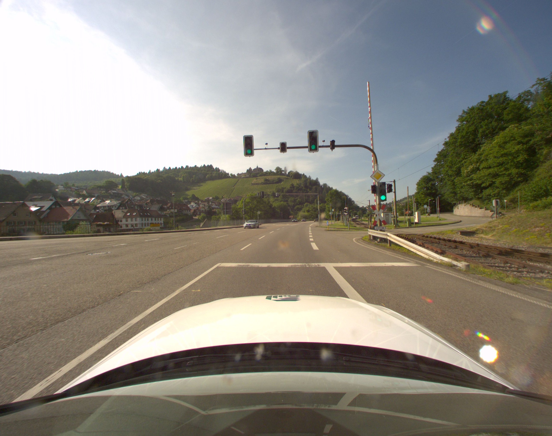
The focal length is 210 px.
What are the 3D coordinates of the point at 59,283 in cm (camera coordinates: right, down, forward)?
(-521, 156, 489)

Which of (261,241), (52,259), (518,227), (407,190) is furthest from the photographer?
(407,190)

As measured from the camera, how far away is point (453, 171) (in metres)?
57.7

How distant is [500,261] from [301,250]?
25.1ft

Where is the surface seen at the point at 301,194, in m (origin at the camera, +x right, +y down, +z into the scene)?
(4.04, -4.01, 38.20)

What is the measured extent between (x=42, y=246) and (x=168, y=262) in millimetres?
9891

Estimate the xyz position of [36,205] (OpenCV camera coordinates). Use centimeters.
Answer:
(-8743, -397, 7417)

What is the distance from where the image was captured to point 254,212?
3136 inches

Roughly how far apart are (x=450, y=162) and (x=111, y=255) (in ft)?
260

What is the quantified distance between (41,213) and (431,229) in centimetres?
11111

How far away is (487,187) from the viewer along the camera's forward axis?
4981cm

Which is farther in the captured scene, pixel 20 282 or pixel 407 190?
pixel 407 190

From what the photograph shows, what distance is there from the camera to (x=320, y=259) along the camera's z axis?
7625mm

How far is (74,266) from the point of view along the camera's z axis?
21.6 ft

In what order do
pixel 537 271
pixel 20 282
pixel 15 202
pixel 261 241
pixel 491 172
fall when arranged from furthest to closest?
pixel 15 202
pixel 491 172
pixel 261 241
pixel 537 271
pixel 20 282

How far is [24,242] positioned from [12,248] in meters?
4.19

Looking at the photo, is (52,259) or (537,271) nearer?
(537,271)

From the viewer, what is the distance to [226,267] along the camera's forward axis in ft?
20.9

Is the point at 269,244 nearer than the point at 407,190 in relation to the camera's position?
Yes

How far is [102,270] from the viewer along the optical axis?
617 centimetres

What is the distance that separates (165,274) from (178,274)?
407 millimetres

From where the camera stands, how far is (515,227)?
1534cm

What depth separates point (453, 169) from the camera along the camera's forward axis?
59.9 meters
